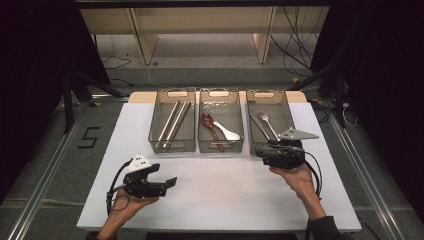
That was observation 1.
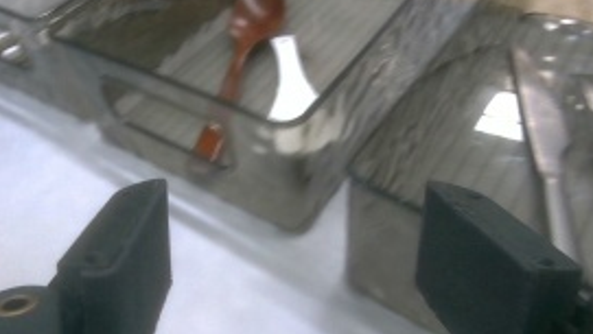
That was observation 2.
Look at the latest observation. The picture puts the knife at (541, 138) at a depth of 10.3 inches.
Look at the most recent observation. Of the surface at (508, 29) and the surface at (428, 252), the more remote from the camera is the surface at (508, 29).
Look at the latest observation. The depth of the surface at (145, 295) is 3.1 inches.
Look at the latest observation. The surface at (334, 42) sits 13.5 inches from the camera.
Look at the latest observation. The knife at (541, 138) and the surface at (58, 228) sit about 10.3 inches from each other.
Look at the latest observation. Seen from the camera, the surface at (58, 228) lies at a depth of 9.6 inches.
